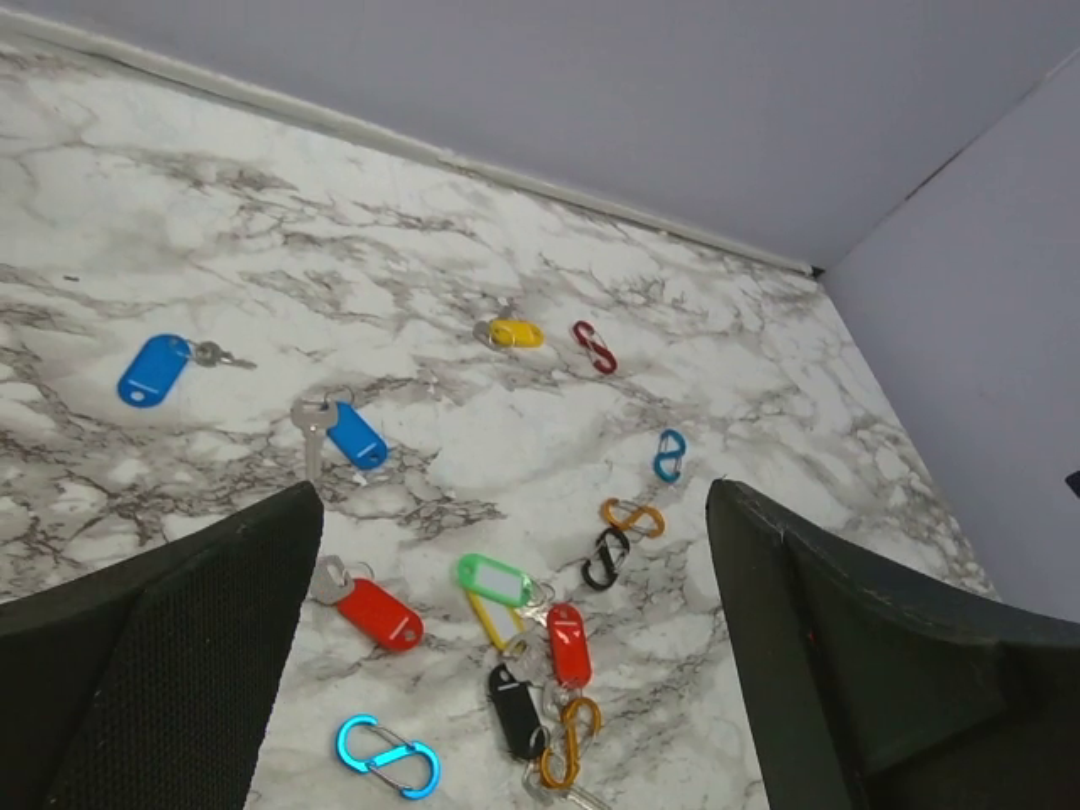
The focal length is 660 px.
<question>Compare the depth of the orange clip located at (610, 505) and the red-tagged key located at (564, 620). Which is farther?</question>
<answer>The orange clip</answer>
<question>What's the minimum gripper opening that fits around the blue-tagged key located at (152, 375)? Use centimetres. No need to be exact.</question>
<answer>2 centimetres</answer>
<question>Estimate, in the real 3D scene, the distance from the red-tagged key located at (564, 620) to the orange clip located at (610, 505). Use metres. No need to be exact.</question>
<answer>0.10 metres</answer>
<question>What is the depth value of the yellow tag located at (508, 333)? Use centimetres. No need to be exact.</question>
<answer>50 centimetres</answer>
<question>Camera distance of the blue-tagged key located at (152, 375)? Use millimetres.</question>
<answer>341 millimetres</answer>
